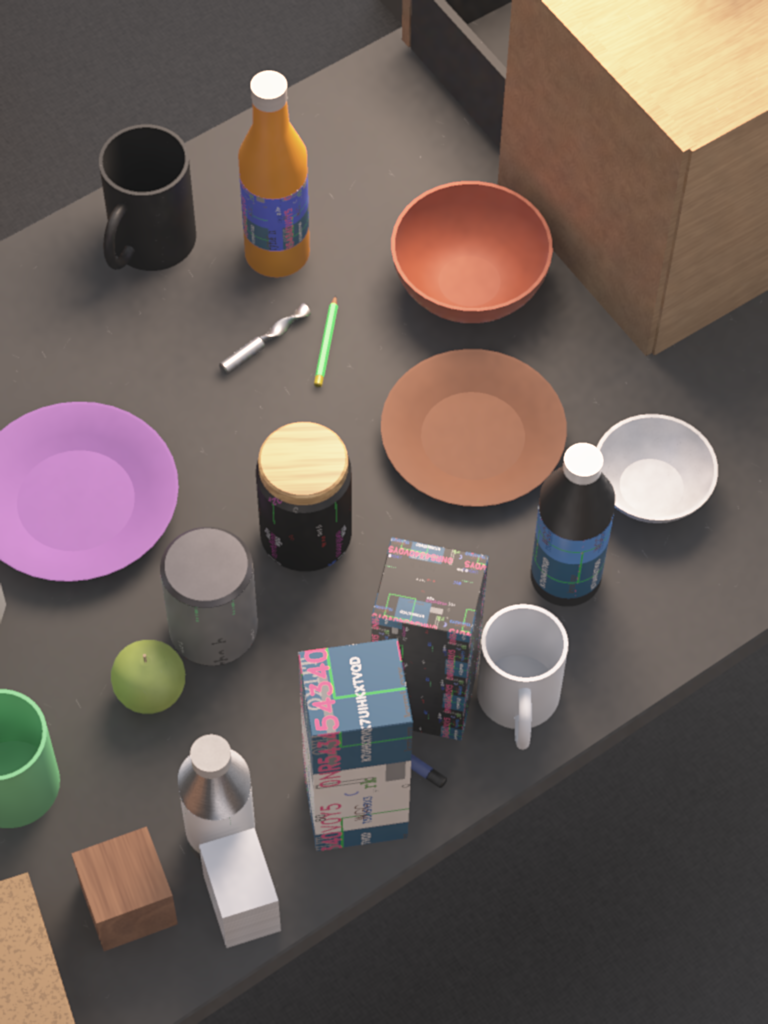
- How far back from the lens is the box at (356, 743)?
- The camera is 172 cm from the box at (356, 743).
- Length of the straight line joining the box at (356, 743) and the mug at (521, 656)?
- Straight line: 29 cm.
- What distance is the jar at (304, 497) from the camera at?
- That's 191 cm.
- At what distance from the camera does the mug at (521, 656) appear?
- The depth is 197 cm.
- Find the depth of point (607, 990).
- Somewhere near 272 cm.
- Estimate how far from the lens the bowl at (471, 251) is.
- I'd estimate 218 cm.
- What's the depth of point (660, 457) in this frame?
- It's roughly 207 cm from the lens.
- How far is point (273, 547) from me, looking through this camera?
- Depth: 199 cm.
